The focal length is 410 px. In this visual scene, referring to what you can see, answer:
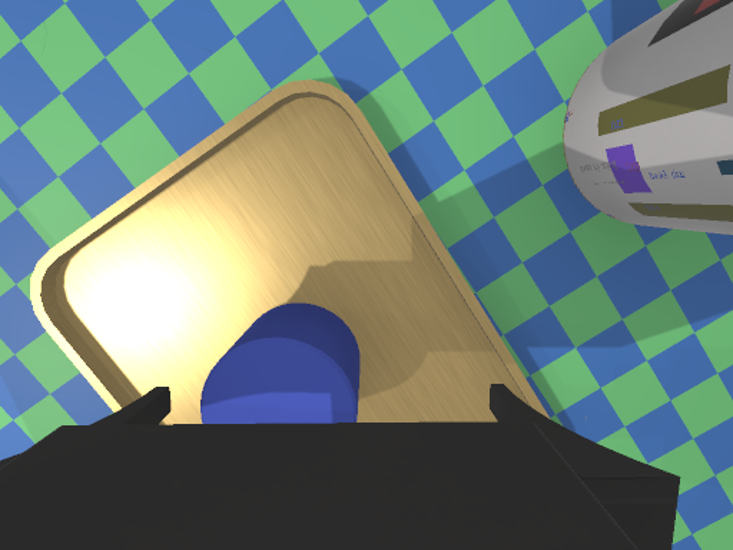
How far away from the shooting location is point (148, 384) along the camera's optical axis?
0.159m

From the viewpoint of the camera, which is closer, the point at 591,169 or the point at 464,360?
the point at 591,169

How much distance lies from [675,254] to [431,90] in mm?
109

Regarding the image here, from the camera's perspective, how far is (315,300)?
15.2cm

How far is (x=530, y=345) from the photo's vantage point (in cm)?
15.8

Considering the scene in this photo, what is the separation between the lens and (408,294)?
152 millimetres

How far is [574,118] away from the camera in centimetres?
13.1

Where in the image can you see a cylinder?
(287, 371)

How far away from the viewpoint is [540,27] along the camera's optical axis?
137 mm

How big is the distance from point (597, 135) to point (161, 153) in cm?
14.4

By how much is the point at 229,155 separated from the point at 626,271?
15.2cm

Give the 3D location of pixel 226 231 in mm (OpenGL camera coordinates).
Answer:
(-51, 16, -148)

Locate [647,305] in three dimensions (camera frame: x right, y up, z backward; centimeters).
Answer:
(10.7, -1.2, -15.5)

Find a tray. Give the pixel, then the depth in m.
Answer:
(264, 251), 0.149 m

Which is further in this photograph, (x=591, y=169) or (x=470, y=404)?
(x=470, y=404)

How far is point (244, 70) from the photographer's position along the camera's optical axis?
0.460ft

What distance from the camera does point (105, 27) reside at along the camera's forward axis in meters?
0.138

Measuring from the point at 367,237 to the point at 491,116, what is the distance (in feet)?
0.199
